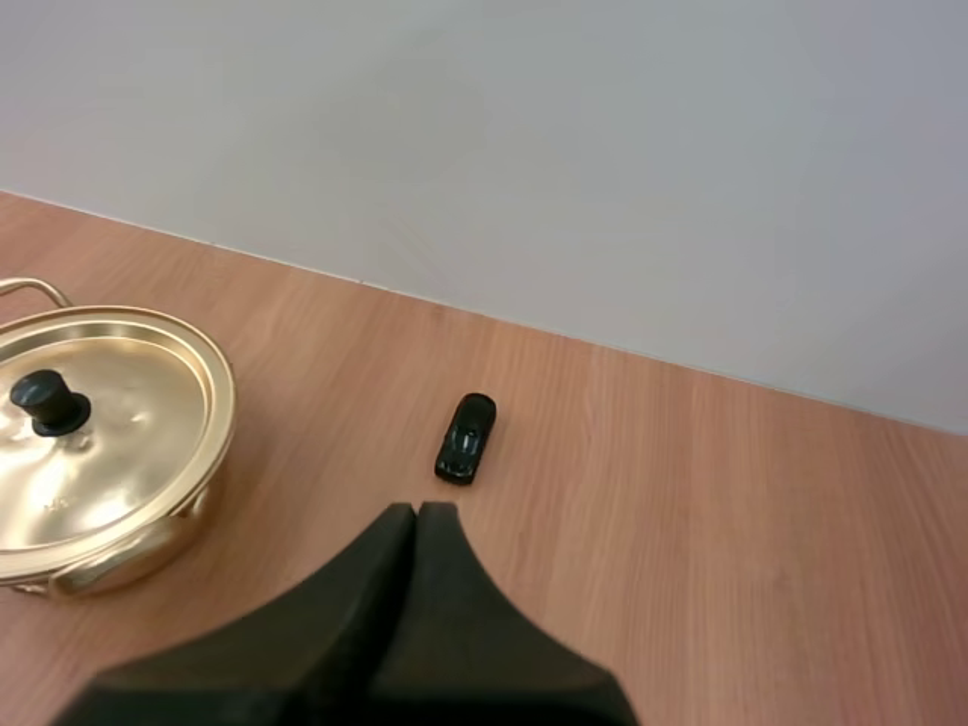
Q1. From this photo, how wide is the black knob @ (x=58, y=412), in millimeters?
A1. Roughly 21 mm.

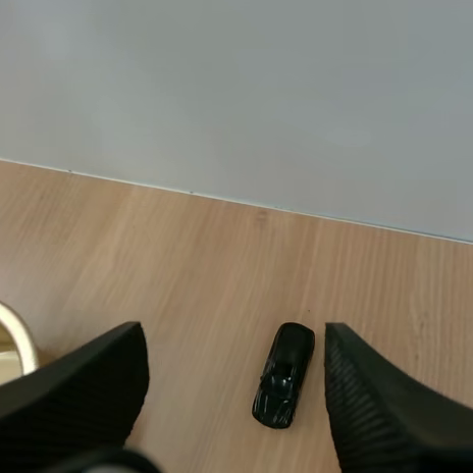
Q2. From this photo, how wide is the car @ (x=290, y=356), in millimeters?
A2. Roughly 27 mm.

